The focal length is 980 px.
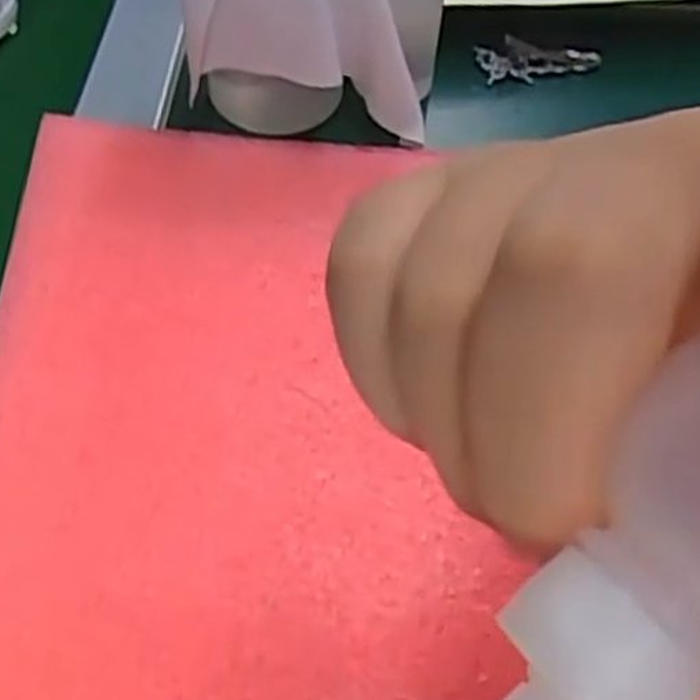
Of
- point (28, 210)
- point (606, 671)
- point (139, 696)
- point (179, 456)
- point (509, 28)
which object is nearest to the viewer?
point (606, 671)

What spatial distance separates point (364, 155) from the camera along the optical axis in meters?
0.394

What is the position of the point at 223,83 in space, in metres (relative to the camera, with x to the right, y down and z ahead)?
(-0.054, -0.114, 0.413)

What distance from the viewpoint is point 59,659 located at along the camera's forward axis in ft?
0.890

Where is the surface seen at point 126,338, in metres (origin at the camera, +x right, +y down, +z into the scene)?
(-0.077, -0.004, 0.334)

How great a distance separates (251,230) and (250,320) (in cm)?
4.1

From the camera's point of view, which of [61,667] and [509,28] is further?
[509,28]

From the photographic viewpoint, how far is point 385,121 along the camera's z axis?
40.5 cm

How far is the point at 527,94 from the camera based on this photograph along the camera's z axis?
17.30 inches

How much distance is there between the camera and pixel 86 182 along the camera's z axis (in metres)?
0.370

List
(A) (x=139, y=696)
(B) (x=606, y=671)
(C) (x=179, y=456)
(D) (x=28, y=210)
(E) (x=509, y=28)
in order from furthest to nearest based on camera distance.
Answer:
(E) (x=509, y=28) > (D) (x=28, y=210) > (C) (x=179, y=456) > (A) (x=139, y=696) > (B) (x=606, y=671)

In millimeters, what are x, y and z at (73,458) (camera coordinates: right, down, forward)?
(-88, 34, 308)

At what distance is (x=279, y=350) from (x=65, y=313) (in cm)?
7.6

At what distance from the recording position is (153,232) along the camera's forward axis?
360 millimetres

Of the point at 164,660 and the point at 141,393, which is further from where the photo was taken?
the point at 141,393

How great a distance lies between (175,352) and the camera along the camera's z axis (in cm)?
33.3

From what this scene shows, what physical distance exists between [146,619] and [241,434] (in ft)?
0.218

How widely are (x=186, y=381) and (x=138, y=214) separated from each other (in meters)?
0.075

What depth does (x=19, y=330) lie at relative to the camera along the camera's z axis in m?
0.332

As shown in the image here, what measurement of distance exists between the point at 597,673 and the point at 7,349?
0.272m

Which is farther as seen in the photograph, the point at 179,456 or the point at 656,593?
the point at 179,456

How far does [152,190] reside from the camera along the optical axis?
0.371m

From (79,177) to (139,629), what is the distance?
0.582ft
